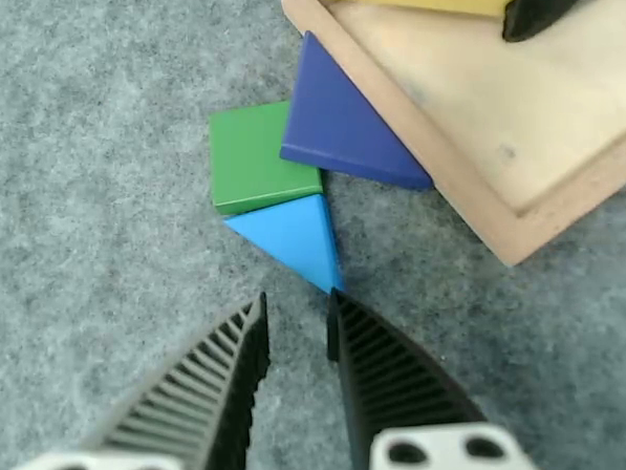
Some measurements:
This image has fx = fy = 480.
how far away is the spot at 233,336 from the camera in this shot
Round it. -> 11 cm
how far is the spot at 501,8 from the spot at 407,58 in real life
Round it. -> 3 cm
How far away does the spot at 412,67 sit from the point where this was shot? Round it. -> 15 cm
